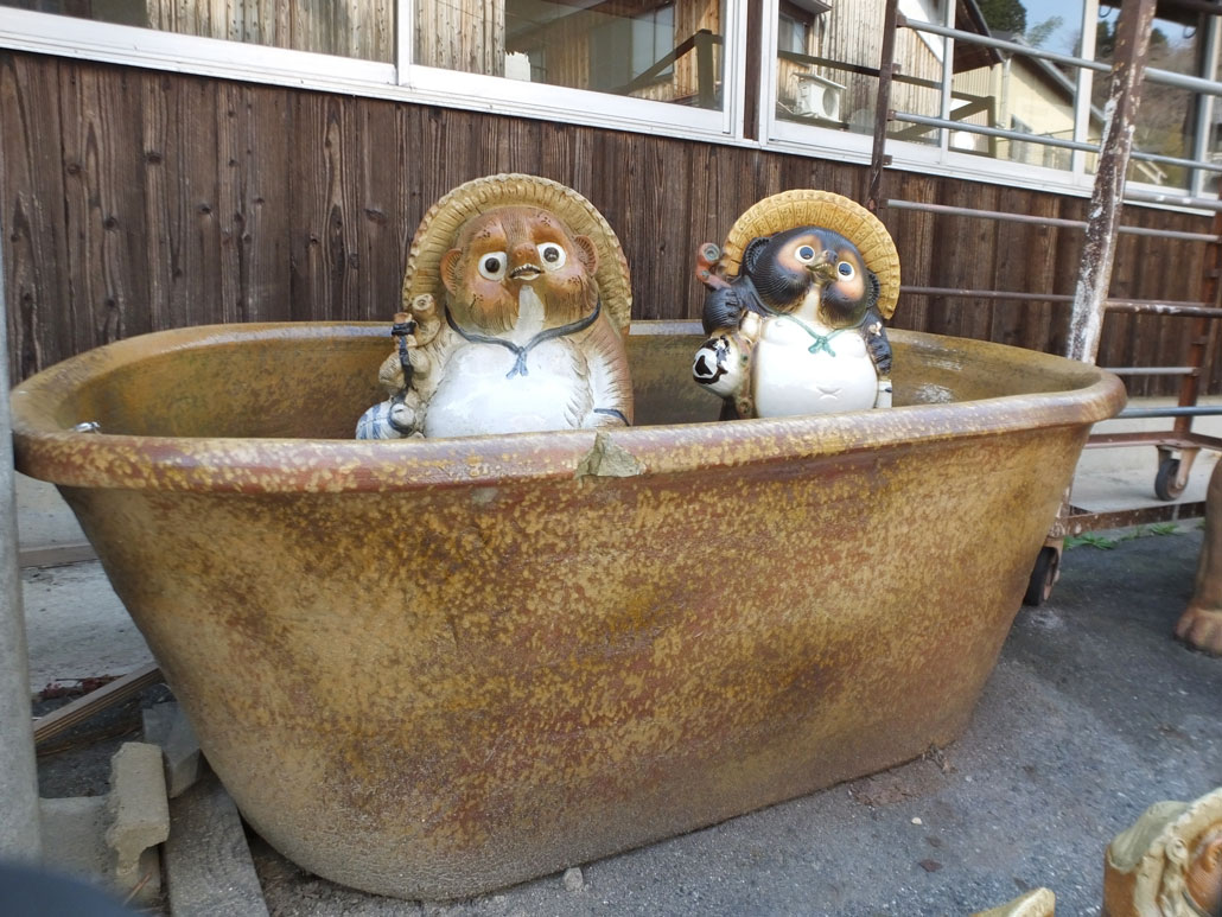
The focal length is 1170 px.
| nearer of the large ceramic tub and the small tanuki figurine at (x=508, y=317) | large ceramic tub |
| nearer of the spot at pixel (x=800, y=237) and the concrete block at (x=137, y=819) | concrete block at (x=137, y=819) |
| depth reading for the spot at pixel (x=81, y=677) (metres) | 2.04 |
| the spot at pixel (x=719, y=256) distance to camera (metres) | 2.00 |
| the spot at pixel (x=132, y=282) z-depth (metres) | 2.29 |
